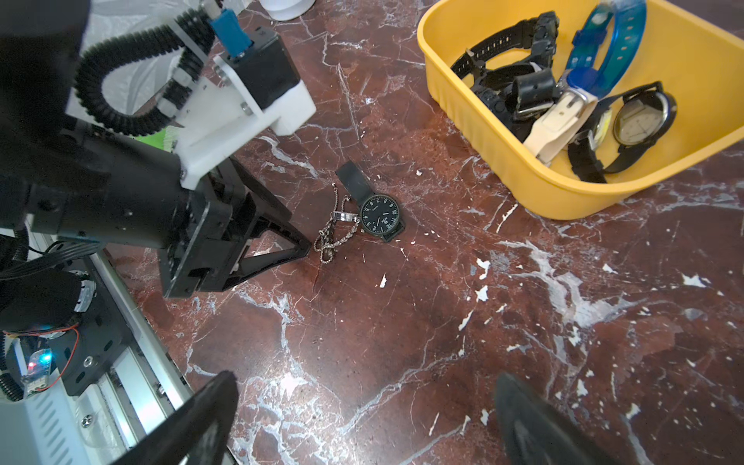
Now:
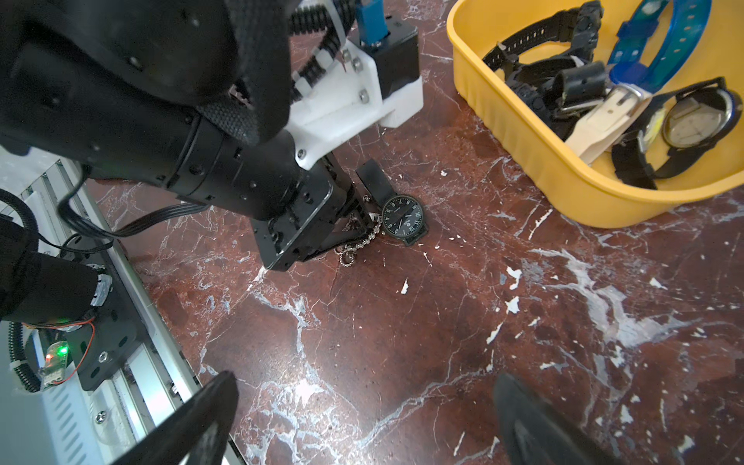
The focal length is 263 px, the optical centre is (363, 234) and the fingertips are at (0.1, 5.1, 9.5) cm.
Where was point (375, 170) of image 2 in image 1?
[352, 171]
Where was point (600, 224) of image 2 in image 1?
[559, 217]
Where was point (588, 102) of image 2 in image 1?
[540, 105]
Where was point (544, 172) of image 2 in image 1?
[507, 170]
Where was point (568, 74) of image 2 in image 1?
[521, 80]
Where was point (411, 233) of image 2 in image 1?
[388, 230]
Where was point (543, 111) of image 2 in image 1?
[505, 114]
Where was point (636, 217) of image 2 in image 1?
[590, 209]
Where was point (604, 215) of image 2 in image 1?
[561, 208]
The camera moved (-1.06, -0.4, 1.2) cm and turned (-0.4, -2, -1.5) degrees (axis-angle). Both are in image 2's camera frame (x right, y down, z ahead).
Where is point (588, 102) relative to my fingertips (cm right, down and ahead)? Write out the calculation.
Same point in image 1: (540, 105)
Lens distortion: small
Corrected for the turn = (540, 105) rotated by (0.4, 2, 1.5) degrees = (558, 104)
Parallax in x = 558 - 588 = -30 px
Pixels from centre = 558 - 363 = 195 px
Depth = (focal length * move right - pixels from centre * move ahead) / parallax = (263 * (-1.06) - 195 * 1.2) / (-30) = (-278.78 - 234) / (-30) = -512.78 / (-30) = 17.1 cm
Right of the camera ≈ 14.8 cm
Down from the camera ≈ -8.0 cm
From the fingertips = (right, down, depth) - fingertips = (14.8, -8.0, 17.1) - (0.1, 5.1, 9.5) = (14.7, -13.1, 7.6) cm
Would the fingertips close on that exact spot? no
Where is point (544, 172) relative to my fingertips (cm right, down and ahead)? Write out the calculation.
Same point in image 1: (507, 170)
Lens distortion: small
Corrected for the turn = (507, 170) rotated by (0.4, 2, 1.5) degrees = (521, 171)
Parallax in x = 521 - 544 = -23 px
Pixels from centre = 521 - 363 = 158 px
Depth = (focal length * move right - pixels from centre * move ahead) / parallax = (263 * (-1.06) - 158 * 1.2) / (-23) = (-278.78 - 189.6) / (-23) = -468.38 / (-23) = 20.4 cm
Right of the camera ≈ 14.1 cm
Down from the camera ≈ -4.5 cm
From the fingertips = (right, down, depth) - fingertips = (14.1, -4.5, 20.4) - (0.1, 5.1, 9.5) = (14.0, -9.6, 10.9) cm
Would the fingertips close on that exact spot? no
